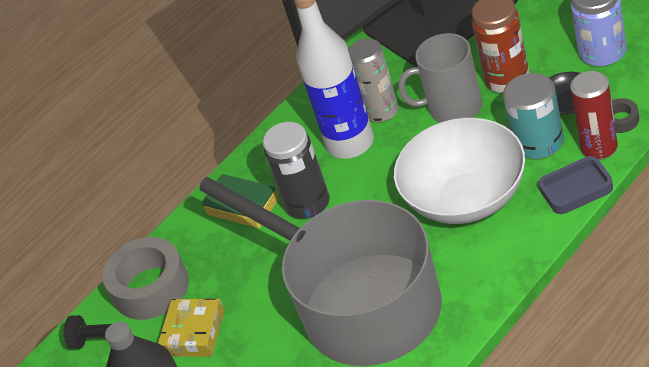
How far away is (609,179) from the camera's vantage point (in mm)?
2226

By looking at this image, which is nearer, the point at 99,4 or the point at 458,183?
the point at 458,183

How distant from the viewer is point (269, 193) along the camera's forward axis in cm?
234.9

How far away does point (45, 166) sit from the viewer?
12.734 ft

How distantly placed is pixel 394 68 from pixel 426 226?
0.346 metres

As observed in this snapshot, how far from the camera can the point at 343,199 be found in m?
2.343

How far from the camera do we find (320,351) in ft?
7.075

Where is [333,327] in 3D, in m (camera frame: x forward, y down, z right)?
(2.072, 0.189, 0.012)

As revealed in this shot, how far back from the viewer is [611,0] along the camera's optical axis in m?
2.321

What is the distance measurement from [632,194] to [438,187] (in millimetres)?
1182

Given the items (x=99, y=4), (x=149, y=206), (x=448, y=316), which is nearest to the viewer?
(x=448, y=316)

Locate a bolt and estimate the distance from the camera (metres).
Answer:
[81,332], 2.244 metres

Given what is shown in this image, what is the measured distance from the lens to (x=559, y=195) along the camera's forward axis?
2.246 m

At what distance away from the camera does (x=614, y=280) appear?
3.238 meters

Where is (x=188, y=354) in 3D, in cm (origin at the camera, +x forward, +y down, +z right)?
(220.3, 23.8, -18.9)

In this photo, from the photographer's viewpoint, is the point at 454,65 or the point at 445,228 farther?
the point at 454,65

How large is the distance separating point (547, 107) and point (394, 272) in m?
0.319

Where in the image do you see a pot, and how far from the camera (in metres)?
(354, 276), 2.232 metres

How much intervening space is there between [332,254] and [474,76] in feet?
1.187
